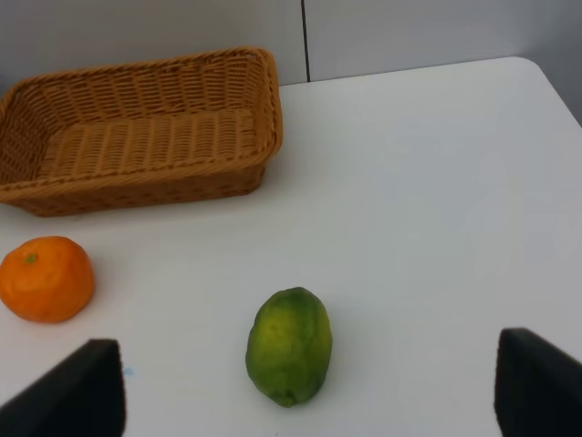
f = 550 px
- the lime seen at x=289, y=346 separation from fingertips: 9.7 in
